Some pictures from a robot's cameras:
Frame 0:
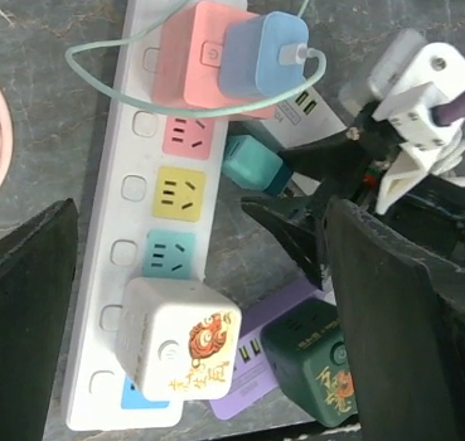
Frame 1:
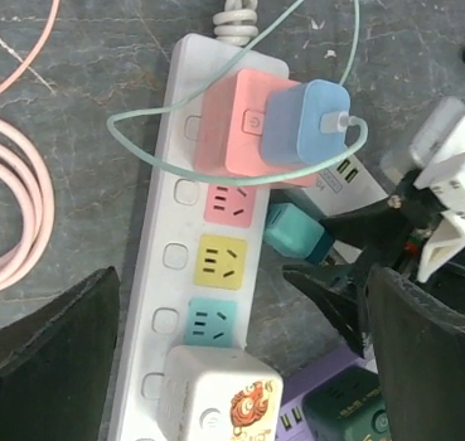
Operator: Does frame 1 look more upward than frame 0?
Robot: yes
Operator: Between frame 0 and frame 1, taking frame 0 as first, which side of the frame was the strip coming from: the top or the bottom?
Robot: the top
